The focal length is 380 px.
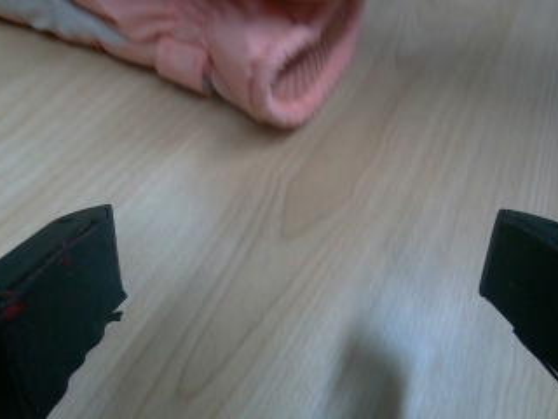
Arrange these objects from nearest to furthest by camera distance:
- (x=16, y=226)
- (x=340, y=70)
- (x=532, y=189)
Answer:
1. (x=16, y=226)
2. (x=532, y=189)
3. (x=340, y=70)

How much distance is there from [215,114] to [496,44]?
0.615 feet

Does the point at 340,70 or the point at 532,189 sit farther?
the point at 340,70

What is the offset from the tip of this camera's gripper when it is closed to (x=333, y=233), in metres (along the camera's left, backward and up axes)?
(-0.014, -0.022, -0.001)

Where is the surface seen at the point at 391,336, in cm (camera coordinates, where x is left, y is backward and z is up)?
(-3.4, -11.7, -3.9)

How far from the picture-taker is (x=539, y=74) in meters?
0.223

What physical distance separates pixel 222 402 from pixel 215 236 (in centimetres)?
5.1

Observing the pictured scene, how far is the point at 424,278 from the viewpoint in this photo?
0.131 m

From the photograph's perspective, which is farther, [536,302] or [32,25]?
[32,25]

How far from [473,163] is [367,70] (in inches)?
2.82

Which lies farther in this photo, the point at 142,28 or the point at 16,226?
the point at 142,28

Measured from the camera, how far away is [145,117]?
6.06 inches

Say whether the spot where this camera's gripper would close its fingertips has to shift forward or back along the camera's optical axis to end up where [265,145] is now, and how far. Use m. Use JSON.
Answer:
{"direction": "forward", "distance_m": 0.042}

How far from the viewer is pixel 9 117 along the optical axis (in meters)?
0.142

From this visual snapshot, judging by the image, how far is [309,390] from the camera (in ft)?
0.341

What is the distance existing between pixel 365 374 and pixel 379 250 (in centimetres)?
4.3

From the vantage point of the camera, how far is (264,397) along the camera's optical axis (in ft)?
0.332

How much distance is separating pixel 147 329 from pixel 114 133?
8.0cm

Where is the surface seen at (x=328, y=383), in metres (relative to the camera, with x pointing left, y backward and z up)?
(-0.014, -0.106, -0.048)

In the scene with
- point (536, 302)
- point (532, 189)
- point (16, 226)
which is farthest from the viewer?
point (532, 189)

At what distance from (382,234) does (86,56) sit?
0.153 meters

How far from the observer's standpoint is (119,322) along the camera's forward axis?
0.348 ft

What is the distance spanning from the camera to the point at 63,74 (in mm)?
161

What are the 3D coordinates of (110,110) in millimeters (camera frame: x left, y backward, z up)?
(69, -153, 41)

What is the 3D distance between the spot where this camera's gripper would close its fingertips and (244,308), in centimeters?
2.7

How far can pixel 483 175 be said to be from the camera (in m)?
0.166

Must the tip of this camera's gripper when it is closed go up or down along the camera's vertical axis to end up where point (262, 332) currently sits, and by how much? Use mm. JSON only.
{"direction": "down", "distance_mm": 29}
